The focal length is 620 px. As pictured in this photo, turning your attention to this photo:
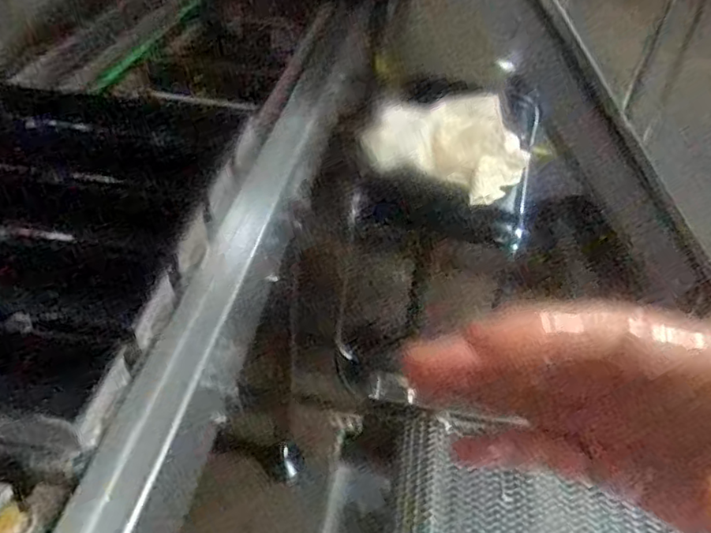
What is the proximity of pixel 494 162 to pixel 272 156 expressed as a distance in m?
0.502

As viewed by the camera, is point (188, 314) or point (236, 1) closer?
point (188, 314)

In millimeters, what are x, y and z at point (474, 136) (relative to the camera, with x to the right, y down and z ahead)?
(247, -269, 1275)

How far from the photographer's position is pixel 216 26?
4.846 feet

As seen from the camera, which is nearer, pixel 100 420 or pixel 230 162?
pixel 100 420

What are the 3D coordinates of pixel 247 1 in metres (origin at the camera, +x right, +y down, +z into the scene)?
(-0.256, -0.628, 1.469)

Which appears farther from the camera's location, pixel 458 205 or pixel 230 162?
pixel 458 205

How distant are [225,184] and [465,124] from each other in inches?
26.00

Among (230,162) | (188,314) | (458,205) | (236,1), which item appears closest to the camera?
(188,314)

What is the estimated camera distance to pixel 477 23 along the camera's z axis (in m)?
1.308

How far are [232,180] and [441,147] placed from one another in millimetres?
609

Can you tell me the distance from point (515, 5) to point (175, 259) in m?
0.951

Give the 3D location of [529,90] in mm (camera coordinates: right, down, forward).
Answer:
(380, -383, 1340)

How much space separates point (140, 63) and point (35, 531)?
1.029 m

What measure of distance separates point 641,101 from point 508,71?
1.326 ft

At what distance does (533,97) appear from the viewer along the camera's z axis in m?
1.336

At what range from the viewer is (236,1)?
146.1 centimetres

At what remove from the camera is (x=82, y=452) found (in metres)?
0.487

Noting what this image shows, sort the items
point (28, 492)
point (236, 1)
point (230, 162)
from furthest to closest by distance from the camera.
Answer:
point (236, 1), point (230, 162), point (28, 492)

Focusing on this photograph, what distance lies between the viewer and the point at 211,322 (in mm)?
662

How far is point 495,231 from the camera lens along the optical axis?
123.1 cm

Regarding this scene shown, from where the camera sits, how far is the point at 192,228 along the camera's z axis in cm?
69.6

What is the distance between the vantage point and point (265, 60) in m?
1.527
